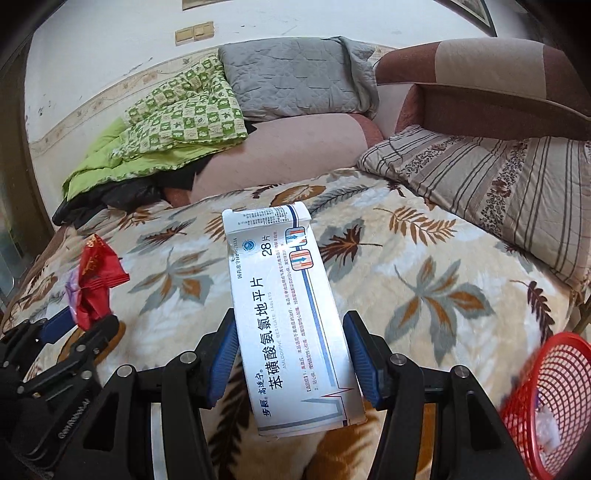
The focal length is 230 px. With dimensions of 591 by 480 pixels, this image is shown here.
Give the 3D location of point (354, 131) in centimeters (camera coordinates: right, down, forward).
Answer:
(21.9, -43.3, 68.7)

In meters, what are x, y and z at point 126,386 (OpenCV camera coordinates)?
(-0.054, 0.043, 0.051)

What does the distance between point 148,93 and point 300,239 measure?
3.138 ft

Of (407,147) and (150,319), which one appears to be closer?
(150,319)

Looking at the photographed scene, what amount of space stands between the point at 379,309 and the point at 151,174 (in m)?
0.70

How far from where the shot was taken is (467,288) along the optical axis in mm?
227

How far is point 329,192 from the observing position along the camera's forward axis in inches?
20.09

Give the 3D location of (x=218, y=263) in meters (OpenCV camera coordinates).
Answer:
(-0.116, 0.013, 0.349)

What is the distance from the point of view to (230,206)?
541 millimetres

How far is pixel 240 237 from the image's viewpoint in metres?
0.12

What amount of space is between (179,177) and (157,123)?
20.9cm

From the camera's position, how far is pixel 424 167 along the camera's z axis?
0.49 m

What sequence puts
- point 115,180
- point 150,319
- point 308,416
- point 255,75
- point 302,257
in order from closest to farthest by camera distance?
point 308,416 < point 302,257 < point 150,319 < point 115,180 < point 255,75

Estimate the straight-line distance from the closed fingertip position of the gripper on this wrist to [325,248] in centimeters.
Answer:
23.7

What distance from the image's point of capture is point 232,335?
9.6cm

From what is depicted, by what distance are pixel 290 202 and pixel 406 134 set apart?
1.697ft

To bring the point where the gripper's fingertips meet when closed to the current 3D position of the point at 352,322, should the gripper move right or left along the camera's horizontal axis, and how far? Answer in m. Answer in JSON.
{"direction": "right", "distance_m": 0.028}

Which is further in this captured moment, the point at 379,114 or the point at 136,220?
the point at 379,114

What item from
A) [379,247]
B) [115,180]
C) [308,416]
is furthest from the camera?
[115,180]

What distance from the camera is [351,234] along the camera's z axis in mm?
377

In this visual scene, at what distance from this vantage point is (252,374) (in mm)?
92

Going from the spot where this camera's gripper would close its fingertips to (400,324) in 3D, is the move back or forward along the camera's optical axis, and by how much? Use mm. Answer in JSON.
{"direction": "forward", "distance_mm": 84}

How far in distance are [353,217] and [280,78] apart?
24.14 inches

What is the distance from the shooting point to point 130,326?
0.24 meters

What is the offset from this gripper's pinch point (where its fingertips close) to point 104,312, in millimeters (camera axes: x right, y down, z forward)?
(-152, 10, 3)

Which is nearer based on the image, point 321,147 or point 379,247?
point 379,247

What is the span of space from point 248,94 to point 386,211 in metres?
0.60
